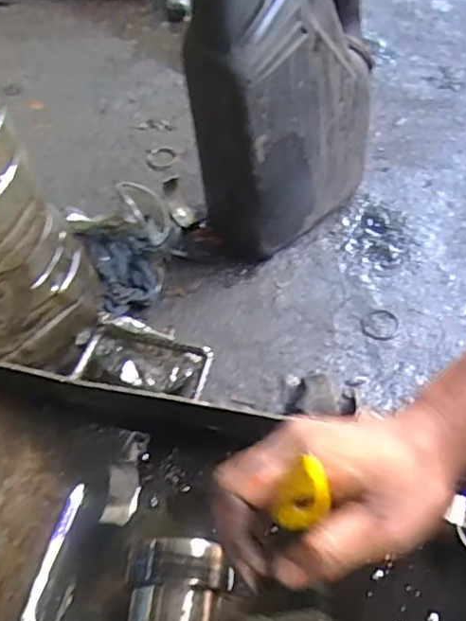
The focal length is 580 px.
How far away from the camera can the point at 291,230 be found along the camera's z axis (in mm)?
690

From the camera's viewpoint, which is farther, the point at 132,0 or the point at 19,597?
the point at 132,0

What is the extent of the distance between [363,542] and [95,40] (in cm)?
107.0

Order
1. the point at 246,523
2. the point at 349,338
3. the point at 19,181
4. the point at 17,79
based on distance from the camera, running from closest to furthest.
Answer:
the point at 246,523 < the point at 19,181 < the point at 349,338 < the point at 17,79

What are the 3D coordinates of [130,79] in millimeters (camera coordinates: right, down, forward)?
(-174, -391, 986)

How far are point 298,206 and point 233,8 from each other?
26.0 centimetres

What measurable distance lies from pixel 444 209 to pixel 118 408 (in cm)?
46.7

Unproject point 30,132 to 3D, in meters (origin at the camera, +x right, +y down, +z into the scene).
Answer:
(-0.301, -0.267, 0.879)

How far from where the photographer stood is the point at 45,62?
1.064m

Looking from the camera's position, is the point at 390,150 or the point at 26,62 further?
the point at 26,62

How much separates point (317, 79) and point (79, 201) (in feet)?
1.325

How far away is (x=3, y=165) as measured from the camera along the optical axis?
18.96 inches

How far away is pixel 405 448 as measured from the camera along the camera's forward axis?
29.6 centimetres

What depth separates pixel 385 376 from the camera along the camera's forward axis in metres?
0.605

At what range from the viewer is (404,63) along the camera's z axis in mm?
940

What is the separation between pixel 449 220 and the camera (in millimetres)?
717

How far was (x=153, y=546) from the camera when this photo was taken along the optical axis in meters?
0.407

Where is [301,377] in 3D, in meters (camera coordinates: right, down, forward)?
(0.072, 0.069, 0.608)

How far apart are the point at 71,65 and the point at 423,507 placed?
1.048 m

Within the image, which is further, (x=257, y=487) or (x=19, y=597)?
(x=19, y=597)

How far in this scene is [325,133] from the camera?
0.625 m

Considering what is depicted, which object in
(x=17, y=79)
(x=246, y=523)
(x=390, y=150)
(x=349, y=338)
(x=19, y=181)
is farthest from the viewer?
(x=17, y=79)

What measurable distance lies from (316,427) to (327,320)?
35.9 centimetres
